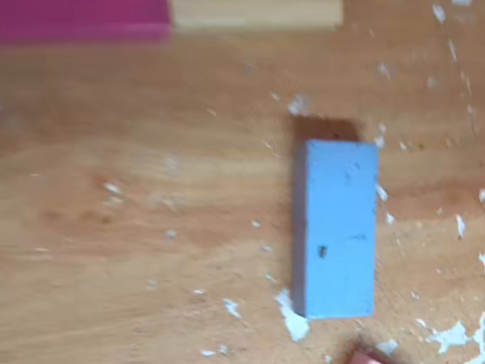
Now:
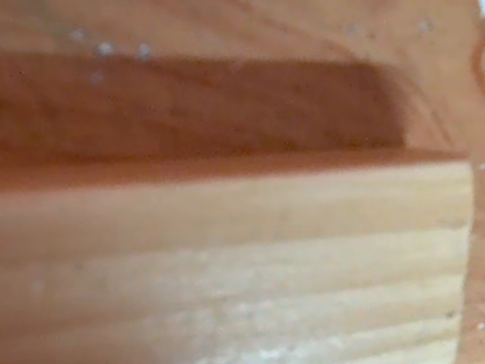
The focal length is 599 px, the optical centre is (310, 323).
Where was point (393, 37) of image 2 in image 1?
out of view
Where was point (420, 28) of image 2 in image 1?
out of view
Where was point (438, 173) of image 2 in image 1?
out of view
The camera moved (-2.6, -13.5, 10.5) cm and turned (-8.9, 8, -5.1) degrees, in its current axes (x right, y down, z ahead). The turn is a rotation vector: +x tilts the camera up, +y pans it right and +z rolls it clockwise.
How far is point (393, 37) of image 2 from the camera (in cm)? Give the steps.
Same point in image 1: out of view, so can't triangulate
Depth by eye ≈ 7.7 cm
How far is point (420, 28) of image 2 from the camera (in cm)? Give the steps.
Same point in image 1: out of view, so can't triangulate
Depth by eye ≈ 7.9 cm
